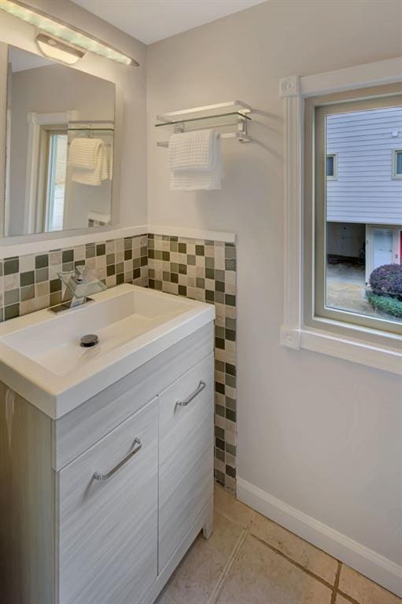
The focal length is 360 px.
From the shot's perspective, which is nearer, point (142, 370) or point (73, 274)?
point (142, 370)

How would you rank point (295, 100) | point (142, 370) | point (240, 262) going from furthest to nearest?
1. point (240, 262)
2. point (295, 100)
3. point (142, 370)

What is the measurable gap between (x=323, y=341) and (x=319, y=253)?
34 cm

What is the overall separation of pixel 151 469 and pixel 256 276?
2.81ft

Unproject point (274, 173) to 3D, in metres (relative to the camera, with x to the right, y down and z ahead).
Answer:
(0.29, -0.50, 1.43)

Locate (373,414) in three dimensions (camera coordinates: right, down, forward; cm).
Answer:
(64, 42, 135)

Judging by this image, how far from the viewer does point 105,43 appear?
4.88 ft

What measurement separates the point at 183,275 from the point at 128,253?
295 millimetres

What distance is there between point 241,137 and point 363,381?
1.04 m

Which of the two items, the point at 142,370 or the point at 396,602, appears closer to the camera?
the point at 142,370

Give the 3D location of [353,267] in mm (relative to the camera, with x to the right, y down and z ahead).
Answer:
(589, -132, 1406)

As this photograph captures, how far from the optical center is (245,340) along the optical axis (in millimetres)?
1660

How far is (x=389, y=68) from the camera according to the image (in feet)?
3.69

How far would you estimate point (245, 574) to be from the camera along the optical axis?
4.74ft

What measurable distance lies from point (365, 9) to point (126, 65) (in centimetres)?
100

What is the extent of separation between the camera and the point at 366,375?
1.34 metres

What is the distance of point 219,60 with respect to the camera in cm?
151

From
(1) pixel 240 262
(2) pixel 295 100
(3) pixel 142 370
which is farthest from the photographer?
(1) pixel 240 262

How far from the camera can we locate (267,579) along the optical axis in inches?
56.2

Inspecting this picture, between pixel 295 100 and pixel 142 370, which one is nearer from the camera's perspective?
pixel 142 370

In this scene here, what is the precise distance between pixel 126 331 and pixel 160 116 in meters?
0.95

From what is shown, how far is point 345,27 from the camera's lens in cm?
121

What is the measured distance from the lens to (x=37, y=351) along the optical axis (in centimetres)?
127
